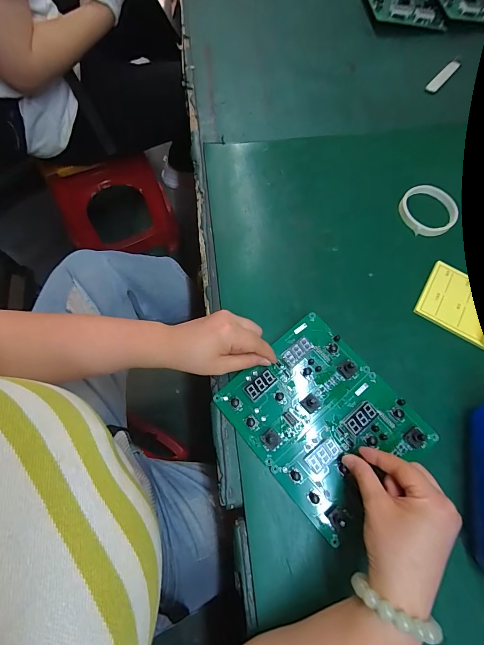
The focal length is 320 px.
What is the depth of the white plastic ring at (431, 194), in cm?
52.2
